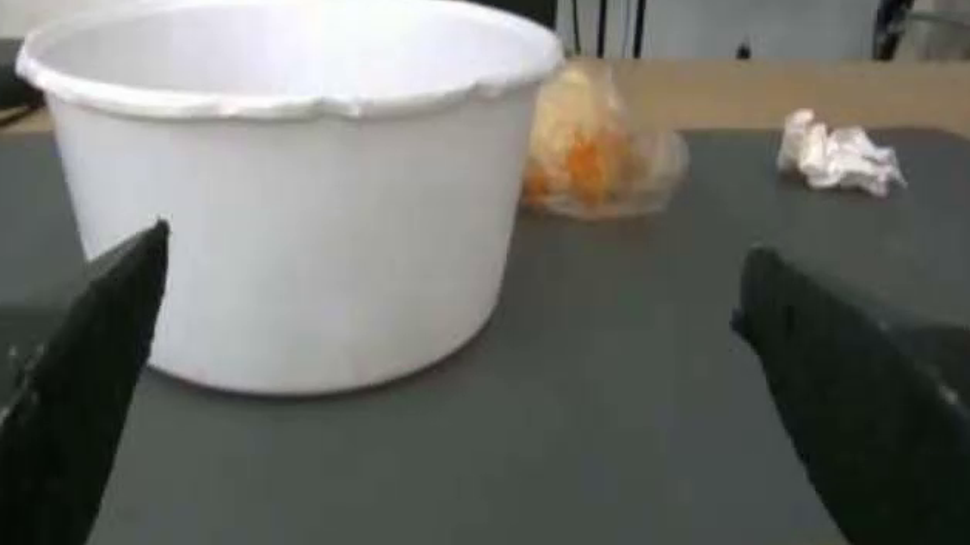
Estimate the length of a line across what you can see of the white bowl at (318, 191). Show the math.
Actual span ≈ 17.5 cm
Endpoints: (72, 196), (518, 188)
Span in pixels = √((518 - 72)² + (196 - 188)²) = 446 px
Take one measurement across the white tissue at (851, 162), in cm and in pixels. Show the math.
Actual span ≈ 8.1 cm
Endpoints: (782, 139), (904, 181)
Span in pixels = √((904 - 782)² + (181 - 139)²) = 129 px
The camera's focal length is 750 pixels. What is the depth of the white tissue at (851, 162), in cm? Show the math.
Distance from the camera = focal length × actual span / span in pixels = 750 × 8.1 / 129 = 47.1 cm
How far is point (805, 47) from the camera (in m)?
3.025
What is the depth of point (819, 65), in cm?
83.1
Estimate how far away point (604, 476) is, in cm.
25.8
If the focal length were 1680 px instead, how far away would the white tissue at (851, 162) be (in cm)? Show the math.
Distance from the camera = focal length × actual span / span in pixels = 1680 × 8.1 / 129 = 105.5 cm
